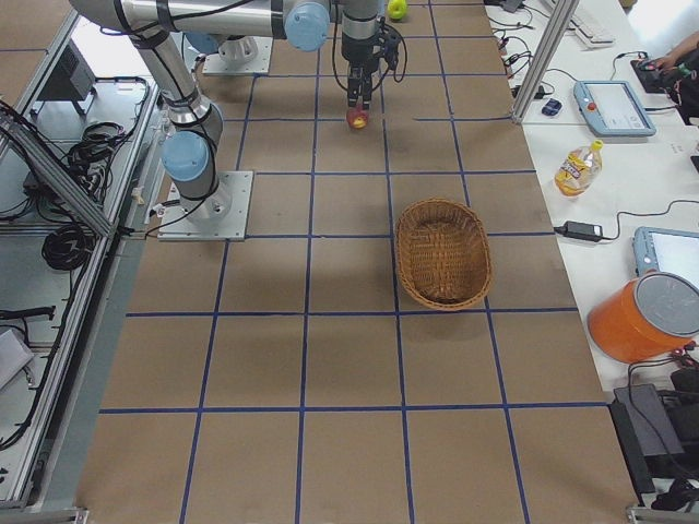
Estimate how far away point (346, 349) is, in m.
1.017
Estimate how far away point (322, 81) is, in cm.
152.6
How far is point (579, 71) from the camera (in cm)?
167.0
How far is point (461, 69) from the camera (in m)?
1.562
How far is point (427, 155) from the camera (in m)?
1.342
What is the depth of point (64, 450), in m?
1.637
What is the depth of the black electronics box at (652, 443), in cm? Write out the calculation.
Endpoints: (618, 443), (686, 443)
Real span ≈ 14.3 cm
Apparent span = 686 - 618 = 68 px
Focal length ≈ 400 px
Depth = focal length × real span / apparent span = 400 × 14.3 / 68 = 84.1 cm
